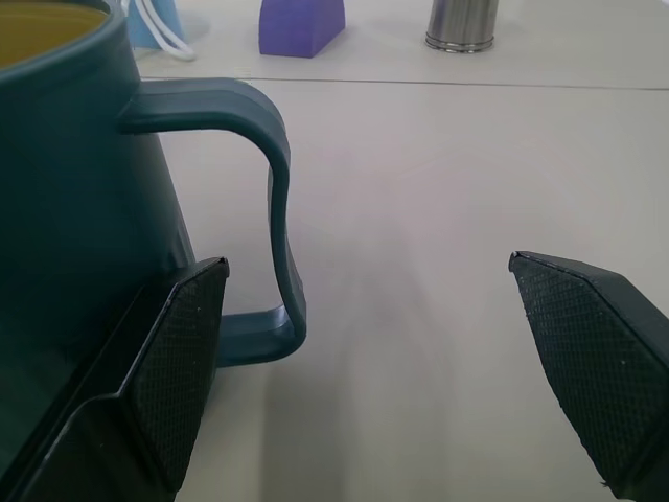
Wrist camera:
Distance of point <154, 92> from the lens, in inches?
approx. 2.9 inches
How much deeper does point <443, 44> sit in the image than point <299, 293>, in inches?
approx. 9.7 inches
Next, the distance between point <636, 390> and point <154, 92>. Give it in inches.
approx. 3.7 inches
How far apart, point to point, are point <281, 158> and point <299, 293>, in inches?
approx. 1.8 inches
